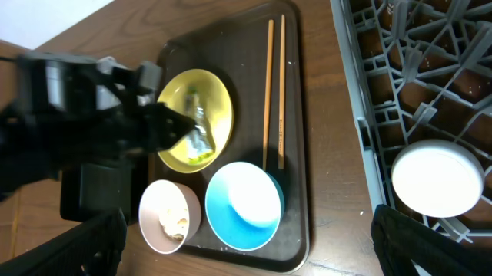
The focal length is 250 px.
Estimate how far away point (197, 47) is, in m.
0.472
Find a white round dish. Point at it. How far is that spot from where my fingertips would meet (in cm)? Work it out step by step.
Where the fingertips would meet: pixel (243, 228), depth ≈ 9.5 cm
White round dish: pixel (437, 178), depth ≈ 19.2 cm
Ahead = object depth - fingertip depth = 19.2 - 9.5 = 9.7 cm
Right of the fingertips ≈ 15.1 cm
Down from the fingertips ≈ -0.2 cm
Total distance = sqrt(ahead^2 + right^2 + down^2) = sqrt(9.7^2 + 15.1^2 + (-0.2)^2) = 17.9 cm
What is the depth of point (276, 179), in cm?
36.5
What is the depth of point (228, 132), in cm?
40.4
